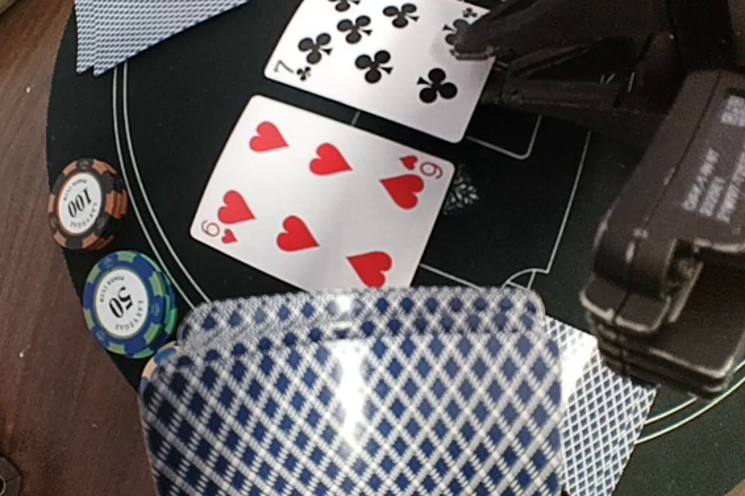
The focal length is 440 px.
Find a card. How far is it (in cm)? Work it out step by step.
Pixel: (312, 199)
Endpoints: (291, 282), (349, 126)
Apparent size = sqrt((349 - 291)^2 + (282 - 126)^2) = 166 px
Physical size: about 6.2 cm
Distance from the camera = focal length * physical size / apparent size = 440 * 6.2 / 166 = 16.4 cm
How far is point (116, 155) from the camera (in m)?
0.17
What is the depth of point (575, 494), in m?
0.12
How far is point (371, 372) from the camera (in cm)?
5.5
